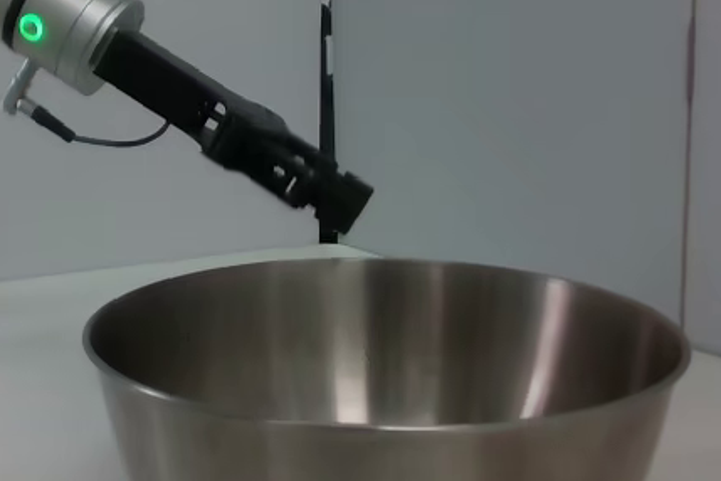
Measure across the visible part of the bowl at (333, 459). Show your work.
Physical size ≈ 16.9 cm
Opposite edges: (111, 420), (663, 420)
Size in pixels = 663 − 111 = 552 px
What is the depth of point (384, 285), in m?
0.483
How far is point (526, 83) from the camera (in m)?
0.749
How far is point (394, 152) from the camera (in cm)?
91.6
